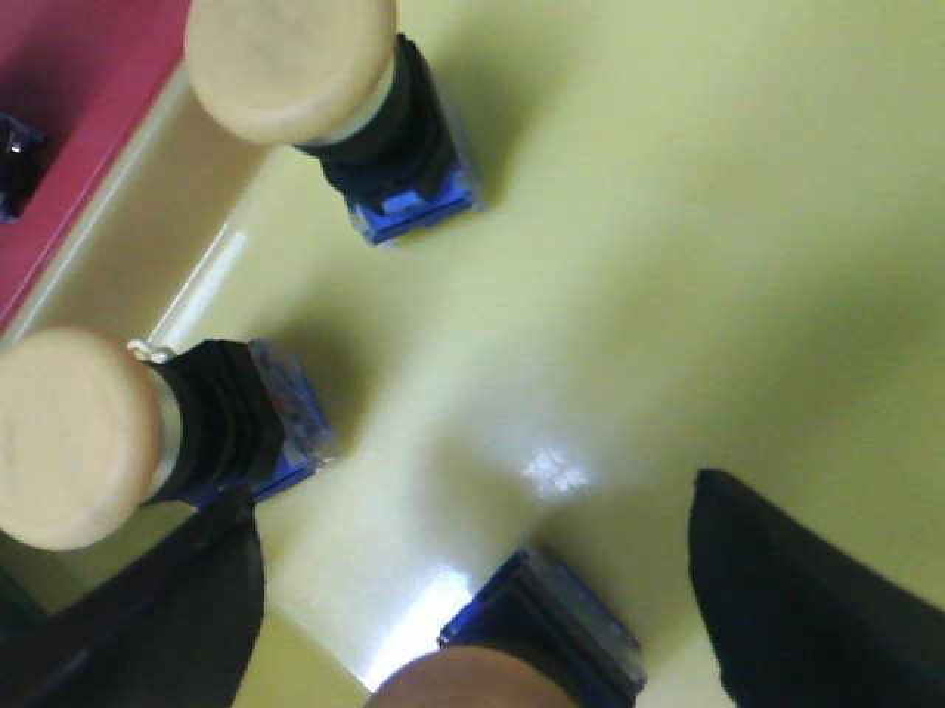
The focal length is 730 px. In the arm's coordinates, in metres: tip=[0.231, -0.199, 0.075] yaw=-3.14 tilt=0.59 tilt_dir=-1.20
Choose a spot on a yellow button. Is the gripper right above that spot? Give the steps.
Yellow button: at (473, 683)
Going straight down, the gripper lands at: (548, 514)
Gap right in the picture ≈ 0.003 m
Gap up in the picture ≈ -0.016 m
Picture right, in the arm's axes = (cos(yaw), sin(yaw)) = (cos(-3.14), sin(-3.14)) = (-1.000, -0.002)
Picture up, in the arm's axes = (-sin(yaw), cos(yaw)) = (0.002, -1.000)
Move = gap right * picture right + gap up * picture up = 0.003 * (-1.000, -0.002) + (-0.016) * (0.002, -1.000) = (-0.003, 0.016) m
New position = tip + move = (0.231, -0.199) + (-0.003, 0.016) = (0.228, -0.183) m
Distance to move = sqrt((-0.003)^2 + 0.016^2) = 0.016 m
Lined up (within 0.02 m)? 0.016 < 0.02, so yes
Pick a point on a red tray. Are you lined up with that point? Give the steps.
Red tray: at (74, 75)
Going straight down, the gripper lands at: (548, 514)
Gap right in the picture ≈ -0.142 m
Gap up in the picture ≈ 0.134 m
Picture right, in the arm's axes = (cos(yaw), sin(yaw)) = (cos(-3.14), sin(-3.14)) = (-1.000, -0.002)
Picture up, in the arm's axes = (-sin(yaw), cos(yaw)) = (0.002, -1.000)
Move = gap right * picture right + gap up * picture up = -0.142 * (-1.000, -0.002) + 0.134 * (0.002, -1.000) = (0.142, -0.134) m
New position = tip + move = (0.231, -0.199) + (0.142, -0.134) = (0.373, -0.333) m
Distance to move = sqrt(0.142^2 + (-0.134)^2) = 0.195 m
Lined up (within 0.02 m)? 0.195 >= 0.02, so no
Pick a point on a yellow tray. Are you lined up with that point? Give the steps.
Yellow tray: at (679, 221)
Going straight down, the gripper lands at: (548, 514)
Gap right in the picture ≈ 0.036 m
Gap up in the picture ≈ 0.071 m
Picture right, in the arm's axes = (cos(yaw), sin(yaw)) = (cos(-3.14), sin(-3.14)) = (-1.000, -0.002)
Picture up, in the arm's axes = (-sin(yaw), cos(yaw)) = (0.002, -1.000)
Move = gap right * picture right + gap up * picture up = 0.036 * (-1.000, -0.002) + 0.071 * (0.002, -1.000) = (-0.036, -0.071) m
New position = tip + move = (0.231, -0.199) + (-0.036, -0.071) = (0.195, -0.270) m
Distance to move = sqrt((-0.036)^2 + (-0.071)^2) = 0.080 m
Lined up (within 0.02 m)? 0.080 >= 0.02, so no
